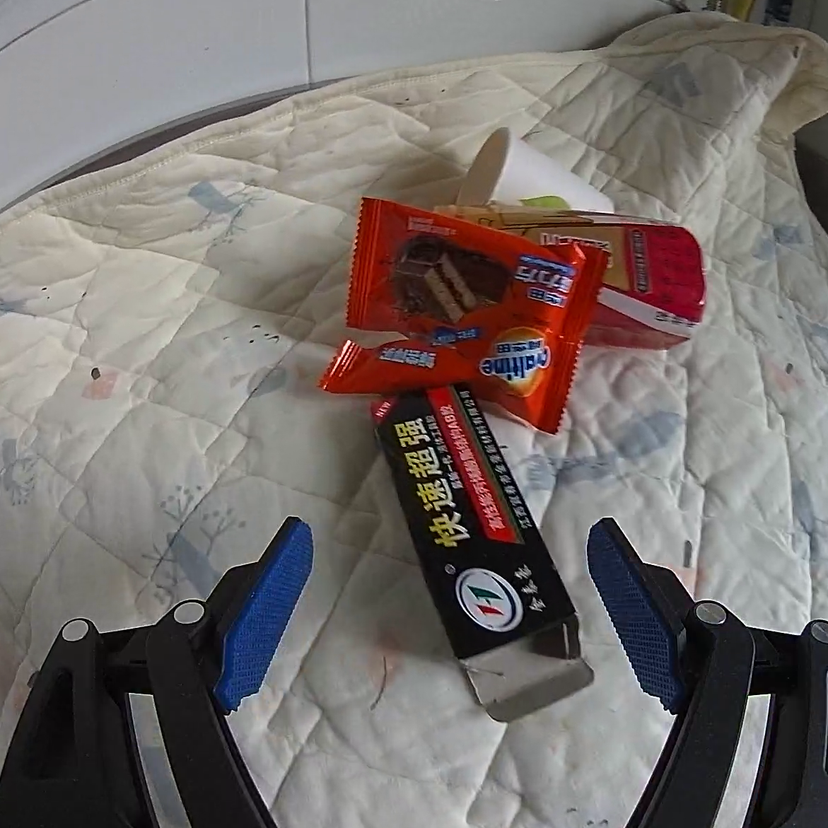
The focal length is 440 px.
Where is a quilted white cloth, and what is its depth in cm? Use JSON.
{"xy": [134, 336], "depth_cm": 21.2}
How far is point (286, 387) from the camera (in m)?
0.20
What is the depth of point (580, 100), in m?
0.26
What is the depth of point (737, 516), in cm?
17.5
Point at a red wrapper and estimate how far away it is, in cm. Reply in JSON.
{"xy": [491, 308], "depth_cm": 18.0}
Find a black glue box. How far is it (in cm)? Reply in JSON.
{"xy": [500, 595], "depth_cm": 13.4}
